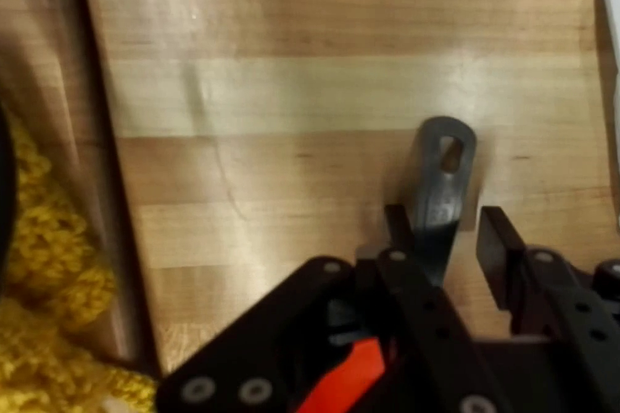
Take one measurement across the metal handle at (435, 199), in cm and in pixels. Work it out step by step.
Real size ~ 1.9 cm
Edges: (411, 195), (463, 204)
Size in pixels = sqrt((463 - 411)**2 + (204 - 195)**2) = 53 px
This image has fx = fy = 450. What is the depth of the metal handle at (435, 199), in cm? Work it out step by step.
Depth = focal length * real size / size in pixels = 450 * 1.9 / 53 = 16.1 cm
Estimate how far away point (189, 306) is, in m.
0.18
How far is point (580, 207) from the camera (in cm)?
18.6
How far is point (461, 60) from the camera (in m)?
0.16
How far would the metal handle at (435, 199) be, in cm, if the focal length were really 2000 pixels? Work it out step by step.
Depth = focal length * real size / size in pixels = 2000 * 1.9 / 53 = 71.7 cm
